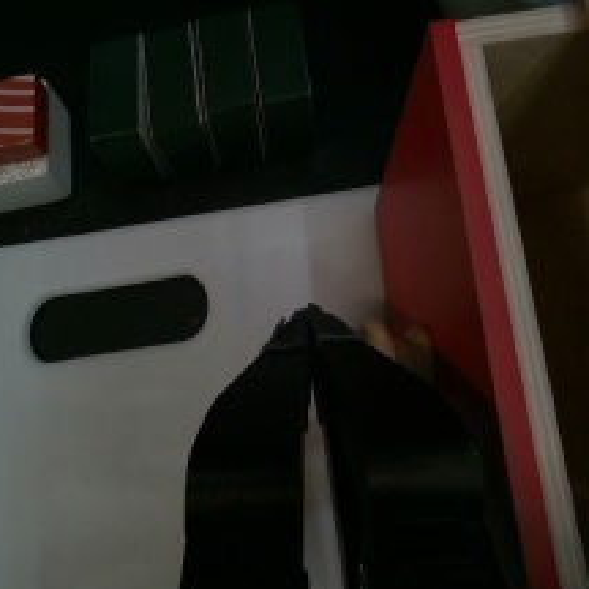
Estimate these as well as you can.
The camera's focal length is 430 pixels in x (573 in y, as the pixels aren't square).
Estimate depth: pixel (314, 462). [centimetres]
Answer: ~18.7 centimetres.
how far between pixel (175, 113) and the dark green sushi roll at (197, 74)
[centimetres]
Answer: ~1.7 centimetres.
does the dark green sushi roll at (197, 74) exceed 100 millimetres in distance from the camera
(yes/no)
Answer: Yes.
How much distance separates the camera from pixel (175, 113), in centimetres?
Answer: ~18.6 centimetres.
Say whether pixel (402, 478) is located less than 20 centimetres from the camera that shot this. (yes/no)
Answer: Yes.
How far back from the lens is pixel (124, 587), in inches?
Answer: ~7.0 inches.
